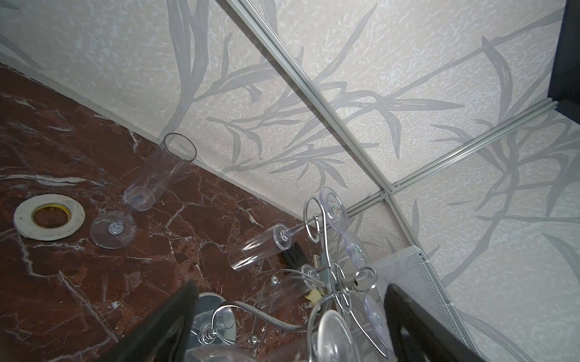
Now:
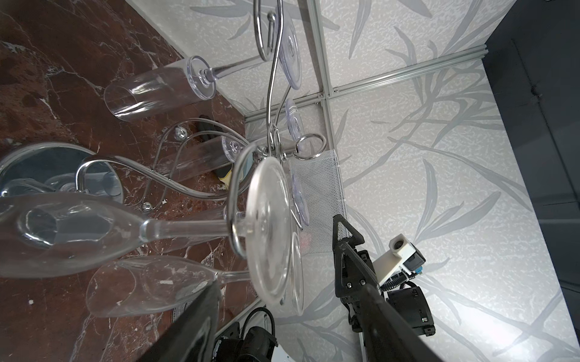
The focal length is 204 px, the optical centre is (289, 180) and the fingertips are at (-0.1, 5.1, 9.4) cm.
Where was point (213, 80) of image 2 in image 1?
[290, 236]
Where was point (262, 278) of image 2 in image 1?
out of view
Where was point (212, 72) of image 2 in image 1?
[289, 231]
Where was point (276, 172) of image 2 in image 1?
[335, 318]
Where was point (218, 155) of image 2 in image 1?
[302, 283]
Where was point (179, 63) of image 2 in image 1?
[270, 229]
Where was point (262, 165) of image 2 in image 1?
[324, 316]
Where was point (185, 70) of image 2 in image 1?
[273, 235]
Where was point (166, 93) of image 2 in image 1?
[263, 247]
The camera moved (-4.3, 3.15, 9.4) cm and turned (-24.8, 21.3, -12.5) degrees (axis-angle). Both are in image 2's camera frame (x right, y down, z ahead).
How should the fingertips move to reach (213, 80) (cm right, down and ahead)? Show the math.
In image 1: (290, 236)
Lens distortion: small, but non-square pixels can throw off triangulation
Estimated depth: about 24.2 cm
Right of the camera: about -9.0 cm
Down from the camera: about -11.1 cm
Offset = (right, down, depth) - fingertips = (-9.0, -11.1, 24.2) - (-0.1, 5.1, 9.4) = (-8.9, -16.2, 14.8) cm
Between the fingers? no
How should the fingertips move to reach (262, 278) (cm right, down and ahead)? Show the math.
In image 1: out of view, so can't triangulate
Estimated depth: about 9.3 cm
Right of the camera: about -1.2 cm
Down from the camera: about 4.2 cm
Offset = (right, down, depth) - fingertips = (-1.2, 4.2, 9.3) - (-0.1, 5.1, 9.4) = (-1.1, -0.9, -0.1) cm
Between the fingers? yes
